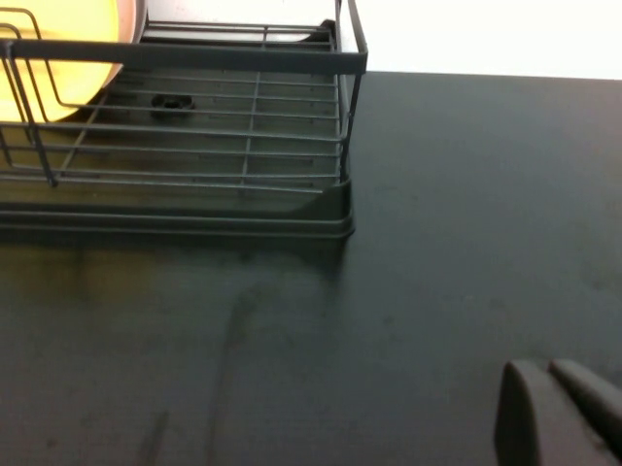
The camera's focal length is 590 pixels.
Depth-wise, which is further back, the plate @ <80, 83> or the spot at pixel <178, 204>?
plate @ <80, 83>
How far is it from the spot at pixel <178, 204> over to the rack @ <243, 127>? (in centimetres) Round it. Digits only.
12
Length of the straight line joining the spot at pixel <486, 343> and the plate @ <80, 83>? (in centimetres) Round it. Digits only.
39
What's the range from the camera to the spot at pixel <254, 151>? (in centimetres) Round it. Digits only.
46
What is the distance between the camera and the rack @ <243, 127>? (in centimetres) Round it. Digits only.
51
